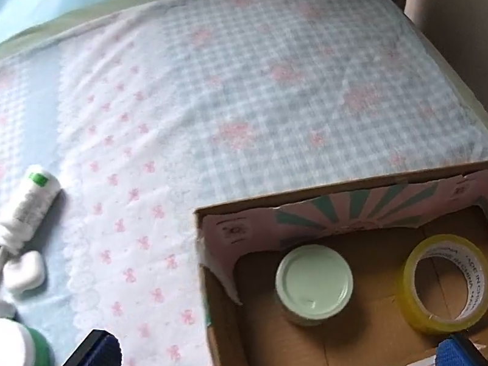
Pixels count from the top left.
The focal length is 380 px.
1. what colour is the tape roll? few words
yellow, with a white core
2. gripper aperture needed for the pale green lid at [313, 282], in inches? Number only.
2.8
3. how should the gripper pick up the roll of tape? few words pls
grip the ring across its wall
4. Compute the depth of the pale green lid at [313, 282] in camera coordinates. Answer in inches. Number only.
13.1
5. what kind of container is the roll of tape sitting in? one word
box
